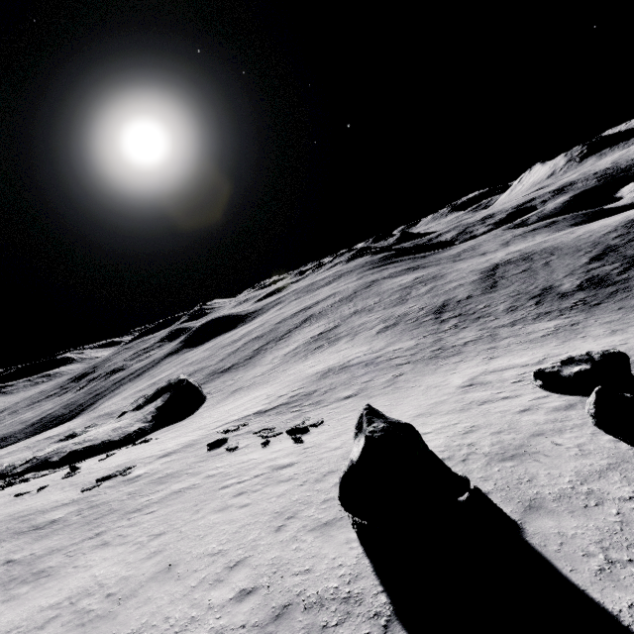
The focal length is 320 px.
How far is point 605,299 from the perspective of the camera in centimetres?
2877

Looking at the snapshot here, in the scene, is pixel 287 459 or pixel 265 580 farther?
pixel 287 459

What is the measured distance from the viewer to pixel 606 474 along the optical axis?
767cm

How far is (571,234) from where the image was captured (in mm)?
55469

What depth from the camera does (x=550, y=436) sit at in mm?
10227

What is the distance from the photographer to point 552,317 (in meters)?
29.0

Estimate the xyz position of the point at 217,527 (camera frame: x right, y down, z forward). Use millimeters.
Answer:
(-3055, 6459, 9727)

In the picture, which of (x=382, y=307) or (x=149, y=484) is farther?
(x=382, y=307)

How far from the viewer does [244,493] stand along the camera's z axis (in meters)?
11.5

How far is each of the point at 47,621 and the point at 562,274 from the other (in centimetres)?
4915

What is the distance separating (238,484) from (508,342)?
23.2m

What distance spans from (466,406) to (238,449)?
1213 cm

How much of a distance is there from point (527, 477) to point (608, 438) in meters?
3.34

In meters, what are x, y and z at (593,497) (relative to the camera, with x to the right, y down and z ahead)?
(6.07, 3.96, 6.95)

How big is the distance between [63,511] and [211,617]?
530 inches

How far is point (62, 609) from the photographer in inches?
316

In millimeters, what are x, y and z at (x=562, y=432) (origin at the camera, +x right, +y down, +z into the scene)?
(7982, 3757, 10320)

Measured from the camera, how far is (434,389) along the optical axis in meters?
19.1

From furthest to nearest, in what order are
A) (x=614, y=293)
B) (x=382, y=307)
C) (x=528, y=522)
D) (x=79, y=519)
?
(x=382, y=307)
(x=614, y=293)
(x=79, y=519)
(x=528, y=522)

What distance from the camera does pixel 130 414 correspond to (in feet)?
162

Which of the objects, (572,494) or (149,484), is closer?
(572,494)

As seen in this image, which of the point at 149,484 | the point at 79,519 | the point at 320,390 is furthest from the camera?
the point at 320,390

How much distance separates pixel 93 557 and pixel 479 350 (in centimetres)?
2568
